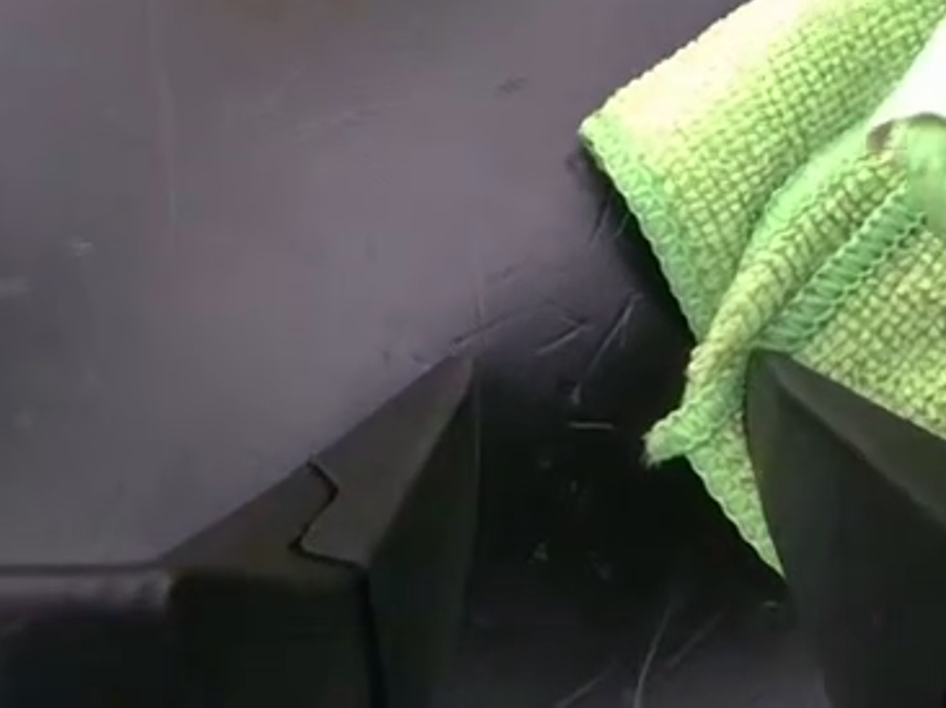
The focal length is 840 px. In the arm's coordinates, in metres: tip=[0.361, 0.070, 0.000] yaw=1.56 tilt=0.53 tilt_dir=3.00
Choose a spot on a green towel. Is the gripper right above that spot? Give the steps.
Green towel: pixel (924, 244)
Going straight down, the gripper lands at: (604, 397)
Gap right in the picture ≈ 0.043 m
Gap up in the picture ≈ 0.019 m
Picture right, in the arm's axes = (cos(yaw), sin(yaw)) = (cos(1.56), sin(1.56)) = (0.011, 1.000)
Picture up, in the arm's axes = (-sin(yaw), cos(yaw)) = (-1.000, 0.011)
Move = gap right × picture right + gap up × picture up = 0.043 × (0.011, 1.000) + 0.019 × (-1.000, 0.011) = (-0.019, 0.043) m
Target = tip + move = (0.361, 0.070) + (-0.019, 0.043) = (0.342, 0.113) m
Distance to move = √((-0.019)² + 0.043²) = 0.047 m
Lined up (within 0.02 m)? 0.047 ≥ 0.02, so no
